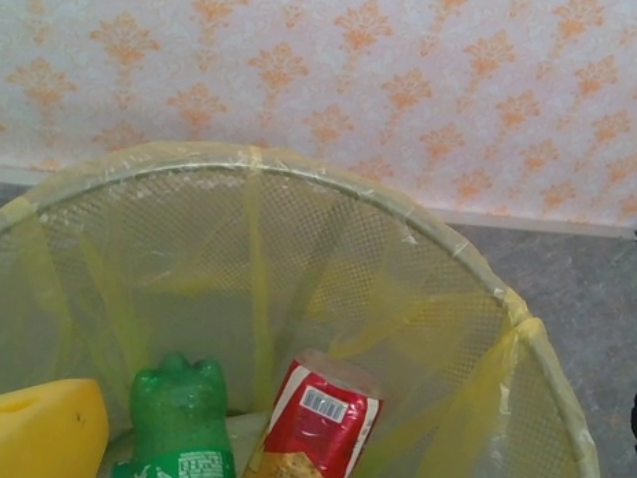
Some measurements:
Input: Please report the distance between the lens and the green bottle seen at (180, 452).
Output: Looks like 32.8 cm.
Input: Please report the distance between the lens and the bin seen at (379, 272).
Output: Looks like 29.7 cm.
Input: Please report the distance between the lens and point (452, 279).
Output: Looks like 26.7 cm.
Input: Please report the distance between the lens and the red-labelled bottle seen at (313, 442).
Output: Looks like 30.3 cm.
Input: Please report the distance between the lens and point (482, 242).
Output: Looks like 69.2 cm.
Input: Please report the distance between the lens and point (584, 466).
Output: Looks like 21.0 cm.
